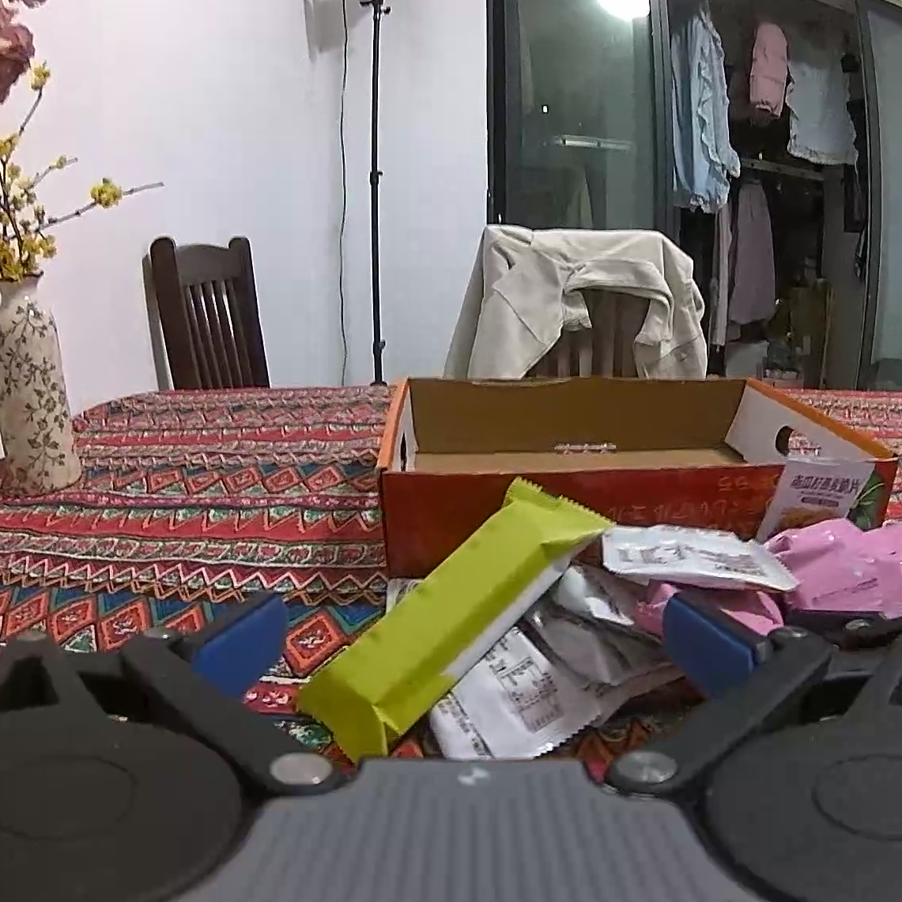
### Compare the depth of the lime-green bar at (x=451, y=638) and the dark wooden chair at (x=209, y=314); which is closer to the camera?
the lime-green bar

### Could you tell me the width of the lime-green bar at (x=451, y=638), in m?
0.040 m

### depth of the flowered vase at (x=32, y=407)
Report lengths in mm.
403 mm

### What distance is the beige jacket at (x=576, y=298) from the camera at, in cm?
128.6 cm

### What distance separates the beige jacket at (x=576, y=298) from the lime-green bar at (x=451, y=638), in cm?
116.7 cm

